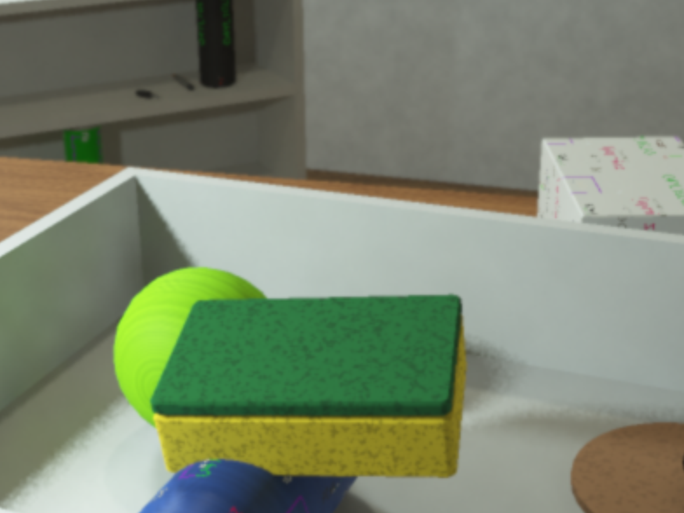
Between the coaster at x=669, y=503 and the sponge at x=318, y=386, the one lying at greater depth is the coaster.
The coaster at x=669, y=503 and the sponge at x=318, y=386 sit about 16.1 cm from each other.
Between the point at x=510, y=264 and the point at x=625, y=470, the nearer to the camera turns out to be the point at x=625, y=470.
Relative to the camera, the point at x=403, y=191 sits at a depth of 82.4 cm.
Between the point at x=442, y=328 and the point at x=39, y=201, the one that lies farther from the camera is the point at x=39, y=201.
